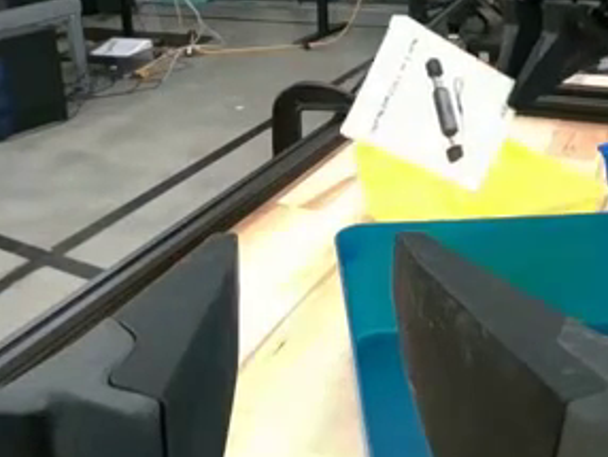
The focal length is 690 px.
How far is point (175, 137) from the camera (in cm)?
310.1
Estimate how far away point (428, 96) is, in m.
0.488
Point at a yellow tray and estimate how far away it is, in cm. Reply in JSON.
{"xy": [532, 188], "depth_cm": 50.1}
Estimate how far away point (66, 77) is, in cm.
378.1
